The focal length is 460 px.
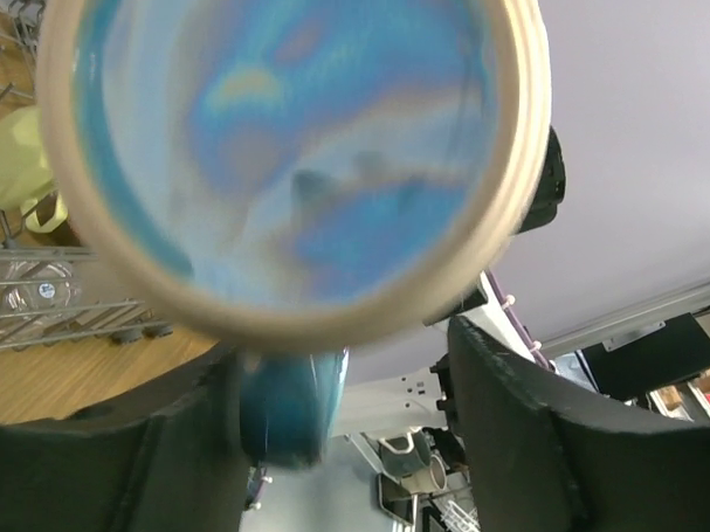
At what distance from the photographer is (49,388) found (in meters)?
0.495

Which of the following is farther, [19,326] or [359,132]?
[19,326]

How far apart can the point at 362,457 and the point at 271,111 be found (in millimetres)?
977

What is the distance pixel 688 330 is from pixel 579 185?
37.5 cm

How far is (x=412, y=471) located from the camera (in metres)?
1.007

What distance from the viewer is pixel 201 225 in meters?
0.088

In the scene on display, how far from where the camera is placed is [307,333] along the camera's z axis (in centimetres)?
8.4

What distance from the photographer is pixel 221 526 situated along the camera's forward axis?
0.102m

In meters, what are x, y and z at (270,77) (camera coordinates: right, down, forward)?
(-0.016, -0.036, 0.087)

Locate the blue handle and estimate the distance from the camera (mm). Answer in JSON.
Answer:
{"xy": [293, 410], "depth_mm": 110}

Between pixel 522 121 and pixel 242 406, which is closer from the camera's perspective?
pixel 522 121

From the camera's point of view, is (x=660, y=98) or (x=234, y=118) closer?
(x=234, y=118)

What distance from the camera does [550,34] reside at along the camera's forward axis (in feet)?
1.978

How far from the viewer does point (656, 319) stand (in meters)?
0.756

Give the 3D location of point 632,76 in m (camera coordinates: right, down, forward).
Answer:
(0.375, -0.257, 0.609)

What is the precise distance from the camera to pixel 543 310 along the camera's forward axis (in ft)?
2.631

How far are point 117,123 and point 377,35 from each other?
2.02 inches

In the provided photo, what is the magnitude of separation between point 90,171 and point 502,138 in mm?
76
